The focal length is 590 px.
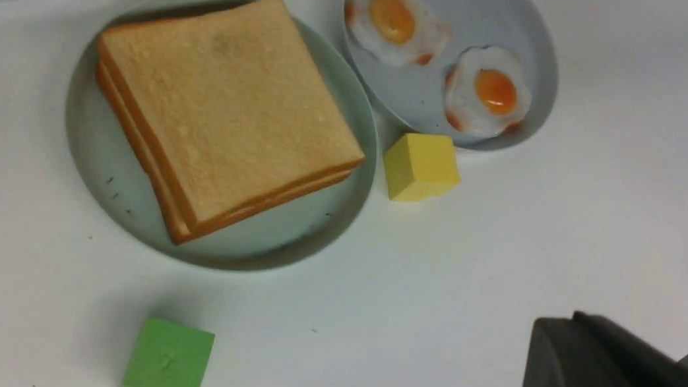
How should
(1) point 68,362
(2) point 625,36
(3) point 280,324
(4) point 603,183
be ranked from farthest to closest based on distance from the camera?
(2) point 625,36, (4) point 603,183, (3) point 280,324, (1) point 68,362

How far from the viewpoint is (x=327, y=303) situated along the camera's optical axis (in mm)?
349

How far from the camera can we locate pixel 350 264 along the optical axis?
1.201ft

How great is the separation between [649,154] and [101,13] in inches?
17.67

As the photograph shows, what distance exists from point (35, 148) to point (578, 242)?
371 mm

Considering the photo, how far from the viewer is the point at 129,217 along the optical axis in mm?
317

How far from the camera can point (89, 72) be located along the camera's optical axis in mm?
336

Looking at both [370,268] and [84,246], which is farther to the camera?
[370,268]

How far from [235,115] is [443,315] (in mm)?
180

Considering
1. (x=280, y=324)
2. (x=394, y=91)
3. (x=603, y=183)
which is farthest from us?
(x=603, y=183)

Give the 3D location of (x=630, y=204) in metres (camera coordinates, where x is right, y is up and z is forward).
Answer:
(0.234, -0.009, 0.492)

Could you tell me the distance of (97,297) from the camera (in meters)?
0.300

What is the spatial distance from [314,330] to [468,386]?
106mm

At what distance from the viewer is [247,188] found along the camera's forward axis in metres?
0.310

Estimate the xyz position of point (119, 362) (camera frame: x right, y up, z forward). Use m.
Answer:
(-0.111, -0.084, 0.293)

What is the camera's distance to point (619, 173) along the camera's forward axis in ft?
1.644

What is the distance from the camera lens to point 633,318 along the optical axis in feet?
1.461

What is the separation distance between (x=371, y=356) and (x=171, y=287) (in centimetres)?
12.2

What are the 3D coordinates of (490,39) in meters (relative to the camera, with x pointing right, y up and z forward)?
(0.119, 0.125, 0.492)

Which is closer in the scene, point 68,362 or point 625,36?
point 68,362

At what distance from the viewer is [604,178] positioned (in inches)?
19.32

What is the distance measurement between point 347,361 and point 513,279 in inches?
5.59
